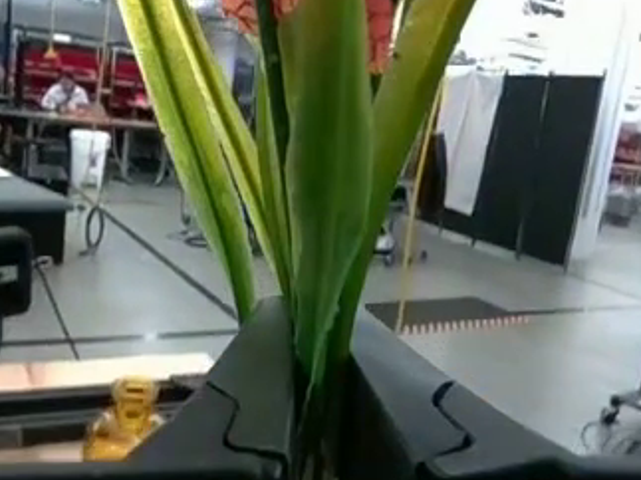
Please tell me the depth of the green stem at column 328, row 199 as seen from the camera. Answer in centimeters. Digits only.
8.6
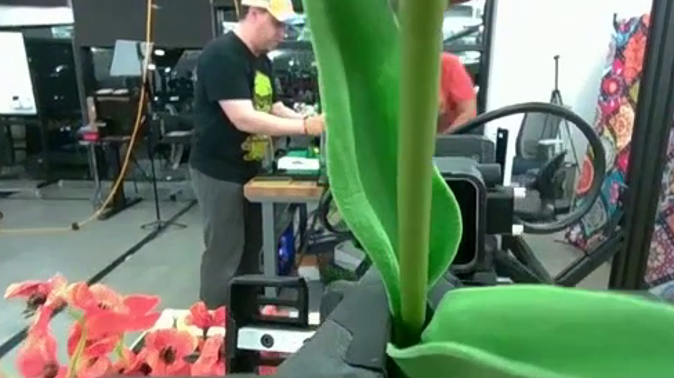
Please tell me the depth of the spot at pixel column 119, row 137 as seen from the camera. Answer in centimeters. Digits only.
414.4
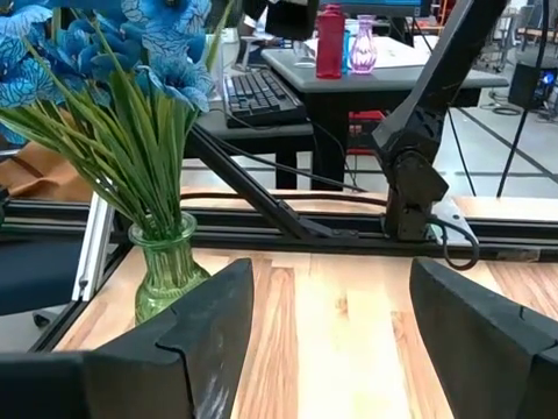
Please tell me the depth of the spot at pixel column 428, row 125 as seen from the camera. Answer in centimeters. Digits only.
41.0
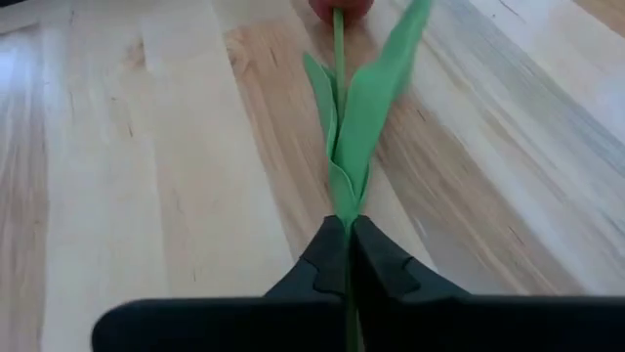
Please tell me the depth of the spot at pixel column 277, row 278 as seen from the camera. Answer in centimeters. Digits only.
9.4
